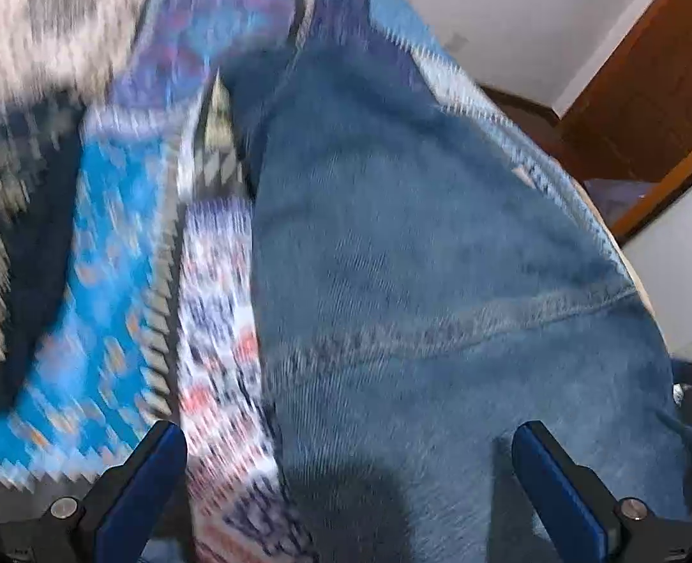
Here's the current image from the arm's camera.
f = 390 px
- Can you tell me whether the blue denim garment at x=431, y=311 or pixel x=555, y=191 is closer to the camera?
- The blue denim garment at x=431, y=311, it seems.
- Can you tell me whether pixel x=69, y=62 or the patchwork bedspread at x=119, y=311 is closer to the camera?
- The patchwork bedspread at x=119, y=311, it seems.
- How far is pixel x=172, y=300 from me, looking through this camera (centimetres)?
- Its depth is about 18.2cm.
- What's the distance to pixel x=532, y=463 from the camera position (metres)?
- Somewhere near 0.088m.
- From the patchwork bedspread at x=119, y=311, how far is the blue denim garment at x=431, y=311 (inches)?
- ~6.0in
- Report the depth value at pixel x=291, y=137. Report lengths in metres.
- That's 0.170m.
